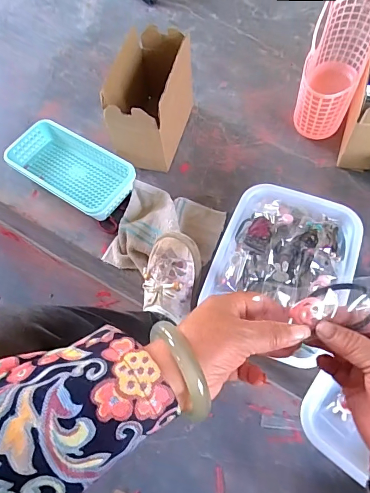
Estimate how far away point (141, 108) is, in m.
0.720
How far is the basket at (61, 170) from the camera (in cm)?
79.7
